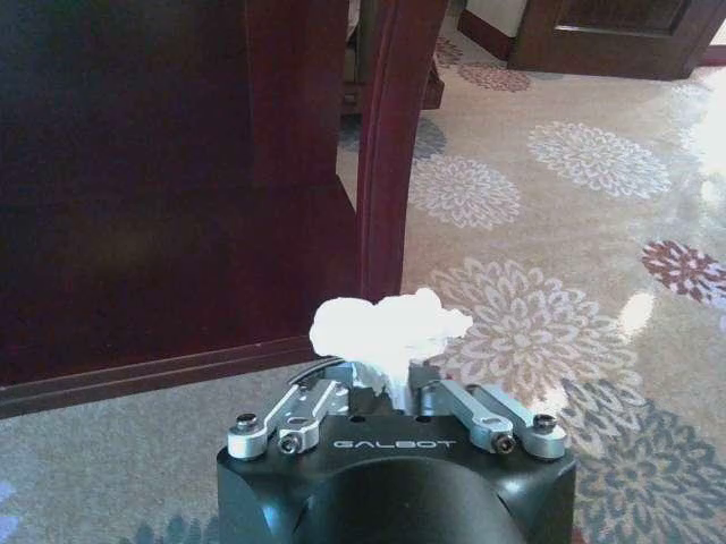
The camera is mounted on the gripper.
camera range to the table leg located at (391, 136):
0.596 m
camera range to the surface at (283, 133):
0.938 m
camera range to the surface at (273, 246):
0.895 m
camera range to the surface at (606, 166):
1.340 m
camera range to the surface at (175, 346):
0.728 m
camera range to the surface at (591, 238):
1.097 m
